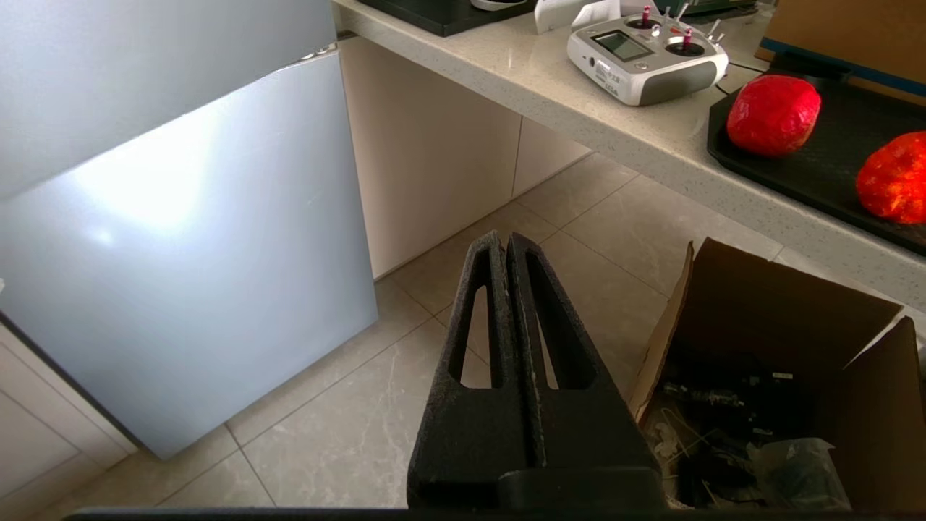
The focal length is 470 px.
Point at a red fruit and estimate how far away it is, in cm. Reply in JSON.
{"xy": [776, 106], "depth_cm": 46.0}
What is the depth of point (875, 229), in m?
0.427
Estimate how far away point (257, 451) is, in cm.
110.5
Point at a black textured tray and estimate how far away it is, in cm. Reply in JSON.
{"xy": [863, 118], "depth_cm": 57.4}
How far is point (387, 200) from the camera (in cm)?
122.6
